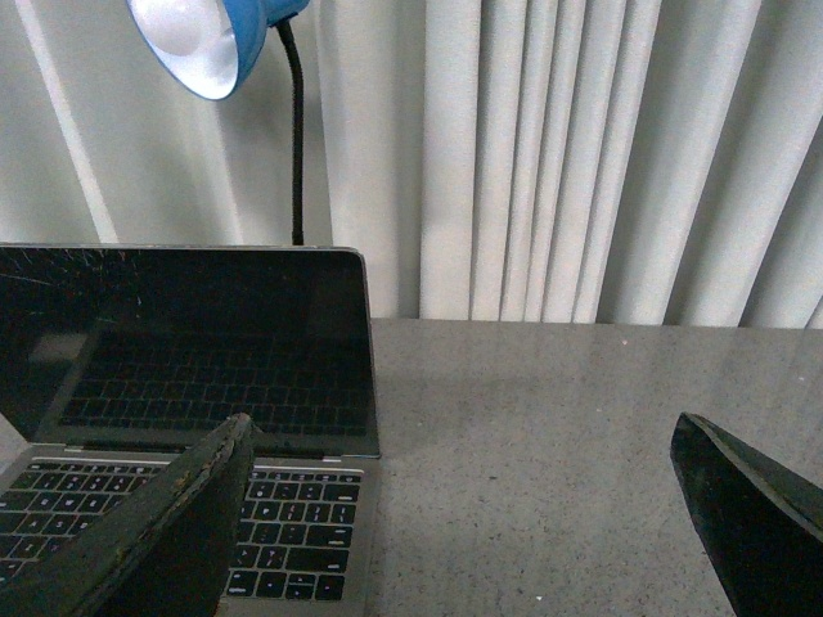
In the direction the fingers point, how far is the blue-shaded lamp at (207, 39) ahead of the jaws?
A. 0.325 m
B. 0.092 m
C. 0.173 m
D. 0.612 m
A.
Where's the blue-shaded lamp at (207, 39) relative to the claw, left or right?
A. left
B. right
A.
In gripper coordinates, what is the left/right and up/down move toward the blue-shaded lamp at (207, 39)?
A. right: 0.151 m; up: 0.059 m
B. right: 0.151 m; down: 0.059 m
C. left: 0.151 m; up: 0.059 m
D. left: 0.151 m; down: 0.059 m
C.
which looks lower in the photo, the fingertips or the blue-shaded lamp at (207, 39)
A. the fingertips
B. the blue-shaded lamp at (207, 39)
A.
